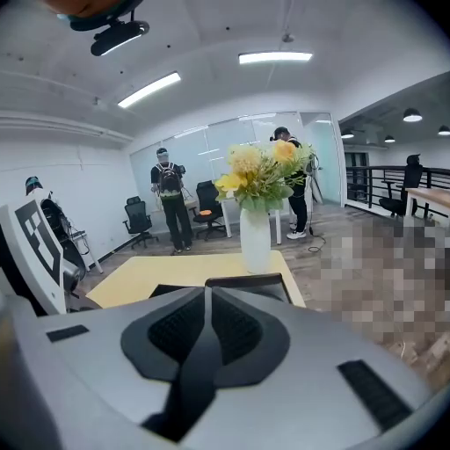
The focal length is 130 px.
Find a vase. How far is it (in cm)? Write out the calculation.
Position in the image: (254, 230)
Edge pixels: (241, 241), (270, 241)
Size in pixels = 270 - 241 = 29 px
Physical size: about 6.0 cm
Distance = focal length * physical size / size in pixels = 130 * 6.0 / 29 = 26.9 cm
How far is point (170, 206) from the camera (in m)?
2.005
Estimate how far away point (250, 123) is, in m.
2.372
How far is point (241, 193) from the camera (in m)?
0.214
